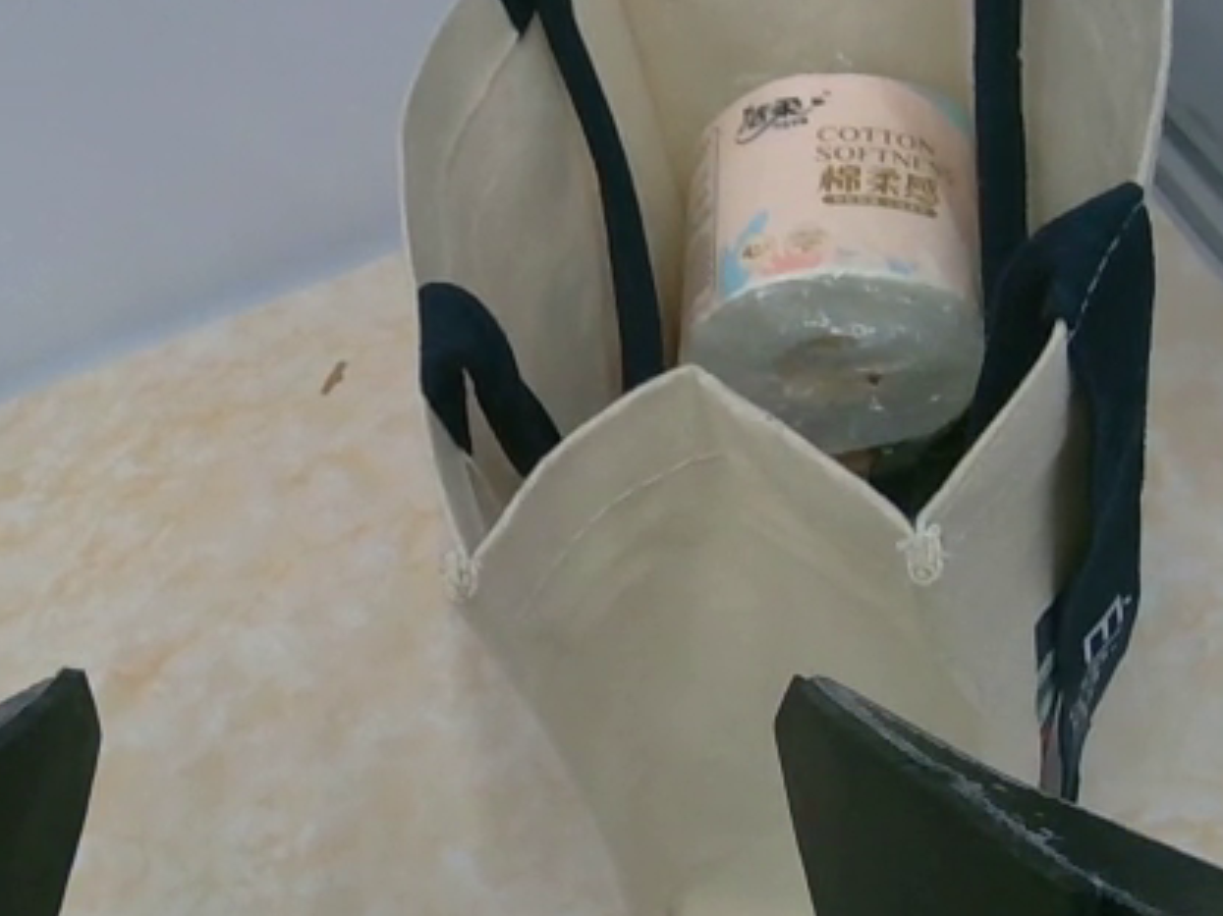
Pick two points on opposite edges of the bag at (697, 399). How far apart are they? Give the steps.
Actual size ≈ 15.3 cm
Endpoints: (428, 399), (1144, 399)
Size in pixels = 1144 - 428 = 716 px
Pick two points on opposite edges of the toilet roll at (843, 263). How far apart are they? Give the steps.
Actual size ≈ 9.6 cm
Endpoints: (691, 263), (973, 263)
Size in pixels = 973 - 691 = 282 px
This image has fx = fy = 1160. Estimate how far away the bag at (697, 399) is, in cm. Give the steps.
Distance = focal length × actual size / size in pixels = 1160 × 15.3 / 716 = 24.8 cm
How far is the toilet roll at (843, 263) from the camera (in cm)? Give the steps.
Distance = focal length × actual size / size in pixels = 1160 × 9.6 / 282 = 39.5 cm
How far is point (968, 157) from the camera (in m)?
0.413
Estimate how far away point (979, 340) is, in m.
0.391
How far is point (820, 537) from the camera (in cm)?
24.3
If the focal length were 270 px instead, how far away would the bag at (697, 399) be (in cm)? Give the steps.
Distance = focal length × actual size / size in pixels = 270 × 15.3 / 716 = 5.8 cm
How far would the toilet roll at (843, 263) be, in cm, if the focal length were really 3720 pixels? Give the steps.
Distance = focal length × actual size / size in pixels = 3720 × 9.6 / 282 = 126.6 cm
